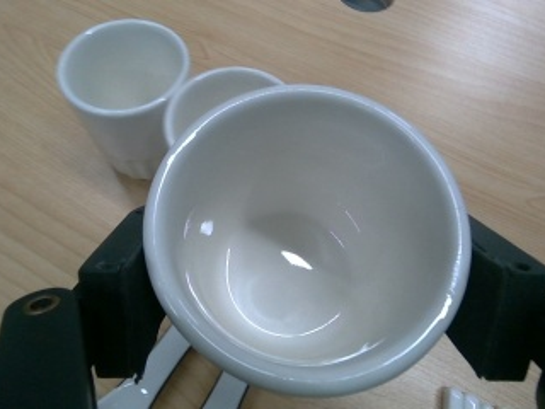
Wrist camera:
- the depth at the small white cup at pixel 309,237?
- 9.6cm
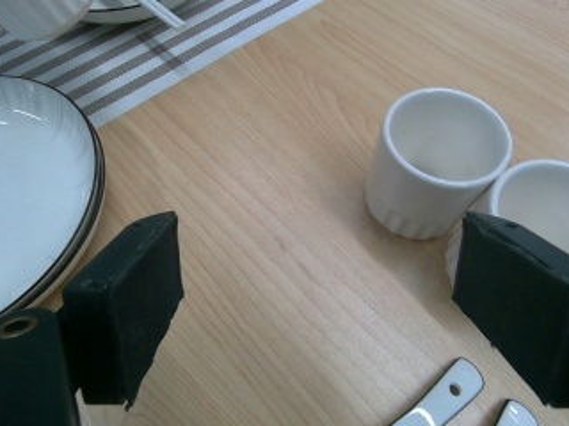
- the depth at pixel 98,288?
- 6.5cm
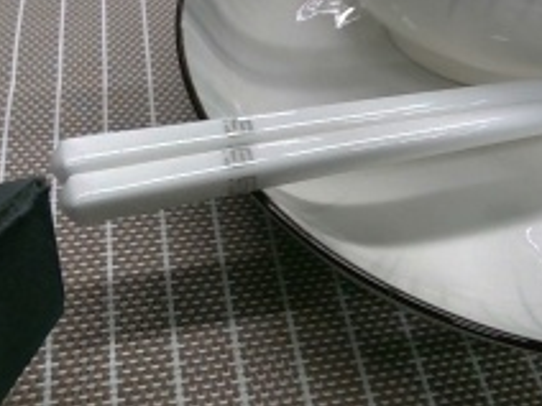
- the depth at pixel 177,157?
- 9.8cm
